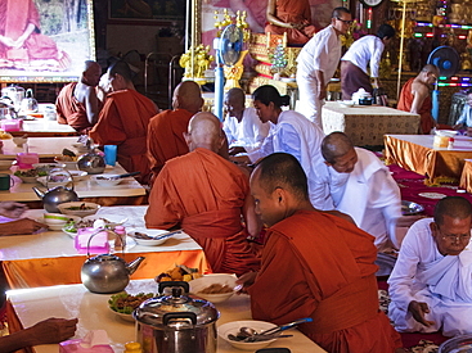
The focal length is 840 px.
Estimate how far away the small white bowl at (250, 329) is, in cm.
359.6
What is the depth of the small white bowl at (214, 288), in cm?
407.0
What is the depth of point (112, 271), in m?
3.955
